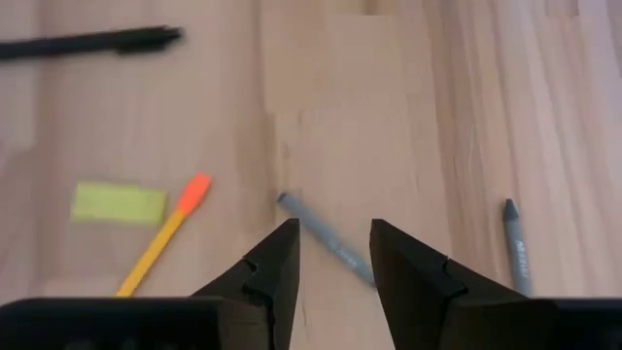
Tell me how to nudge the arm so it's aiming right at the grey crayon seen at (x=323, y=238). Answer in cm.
left: 0.2 cm, down: 4.5 cm
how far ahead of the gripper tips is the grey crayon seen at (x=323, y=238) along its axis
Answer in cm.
6.9 cm
